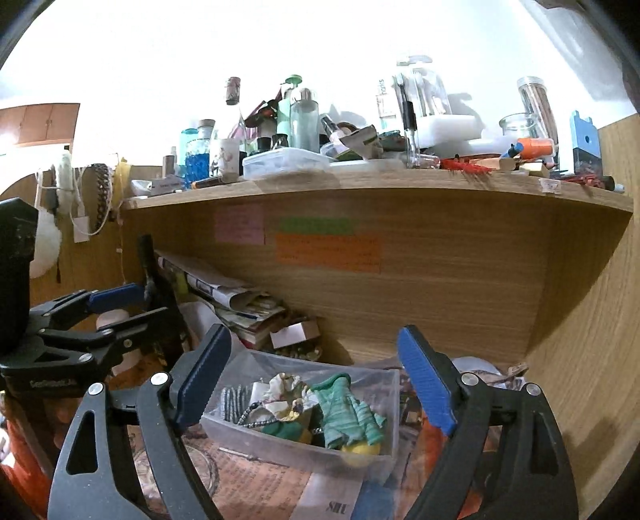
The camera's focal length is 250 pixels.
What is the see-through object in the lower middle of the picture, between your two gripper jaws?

A clear plastic bin

What's the distance from my viewpoint to the mint green striped cloth @ 348,411, in cm? Round it.

About 24 centimetres.

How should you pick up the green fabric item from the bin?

Pinch a fold gently and lift slowly

Say the depth of the cluttered shelf @ 359,179. Measure in cm. Round it.

That's 19 centimetres.

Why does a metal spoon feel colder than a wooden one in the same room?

Metal conducts heat away from your hand faster than wood does.

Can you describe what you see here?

A wooden shelf crowded with bottles and small items sits above a clear bin of fabric pieces, with papers piled behind it and black gripper jaws with blue pads in front.

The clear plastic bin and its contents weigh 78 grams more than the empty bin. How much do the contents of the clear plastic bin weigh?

78 grams

